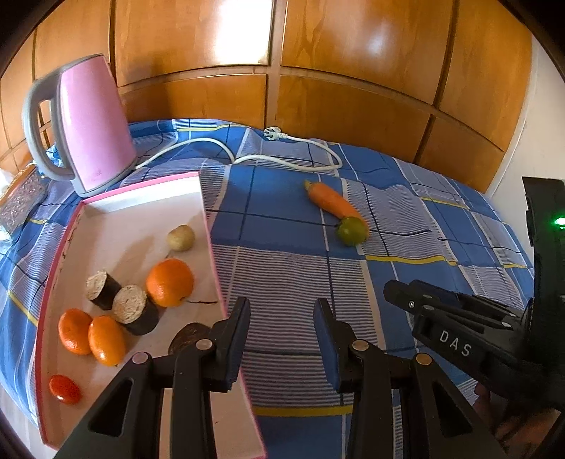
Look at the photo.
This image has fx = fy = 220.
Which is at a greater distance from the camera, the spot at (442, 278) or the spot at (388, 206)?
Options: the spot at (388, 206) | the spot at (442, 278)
the spot at (388, 206)
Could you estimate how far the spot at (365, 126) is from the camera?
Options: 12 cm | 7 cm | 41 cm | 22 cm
41 cm
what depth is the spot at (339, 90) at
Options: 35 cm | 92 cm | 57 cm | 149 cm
35 cm
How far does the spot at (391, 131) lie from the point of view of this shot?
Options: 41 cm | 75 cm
41 cm
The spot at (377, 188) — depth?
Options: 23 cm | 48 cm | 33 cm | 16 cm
33 cm
